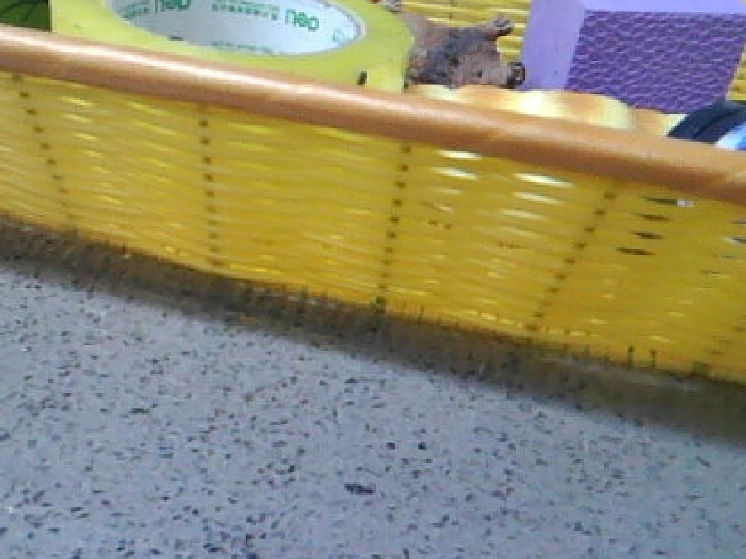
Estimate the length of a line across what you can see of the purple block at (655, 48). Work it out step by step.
True size ≈ 8.0 cm
Edges: (524, 48), (745, 48)
Size in pixels = 745 - 524 = 221 px
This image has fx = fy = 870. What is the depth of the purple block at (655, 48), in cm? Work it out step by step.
Depth = focal length * true size / size in pixels = 870 * 8.0 / 221 = 31.5 cm
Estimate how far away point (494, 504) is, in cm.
18.9
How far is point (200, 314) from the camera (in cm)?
23.7
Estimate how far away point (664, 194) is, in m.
0.17
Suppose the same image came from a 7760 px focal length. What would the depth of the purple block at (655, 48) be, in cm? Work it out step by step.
Depth = focal length * true size / size in pixels = 7760 * 8.0 / 221 = 280.9 cm
